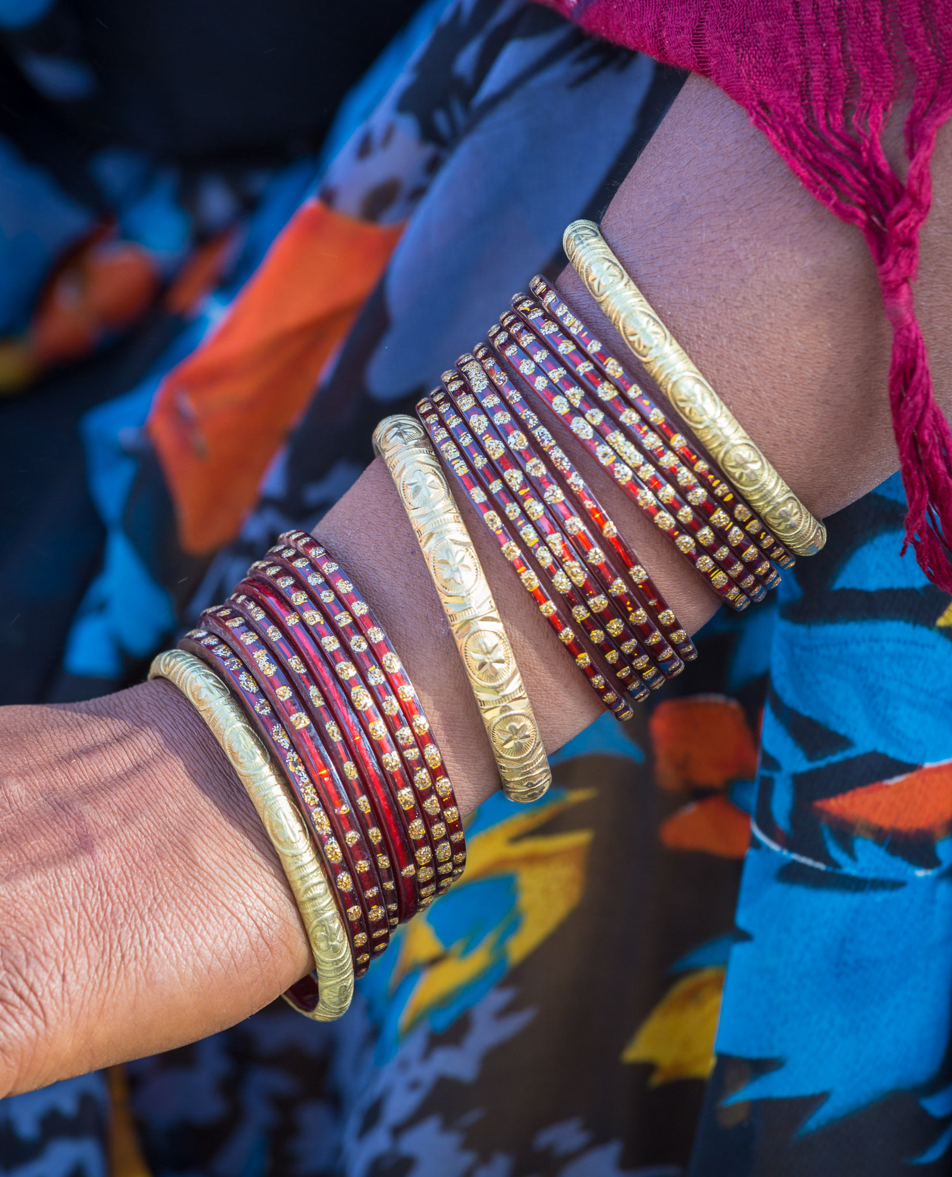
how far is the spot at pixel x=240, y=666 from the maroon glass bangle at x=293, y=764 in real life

Roughly 2 cm in a straight line.

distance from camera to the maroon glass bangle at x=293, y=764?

It's about 19 cm away.

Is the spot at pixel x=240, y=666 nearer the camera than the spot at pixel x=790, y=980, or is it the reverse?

the spot at pixel x=240, y=666

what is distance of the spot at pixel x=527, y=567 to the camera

The depth is 19 cm.

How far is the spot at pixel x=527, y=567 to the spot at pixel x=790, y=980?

Straight line: 11 cm.

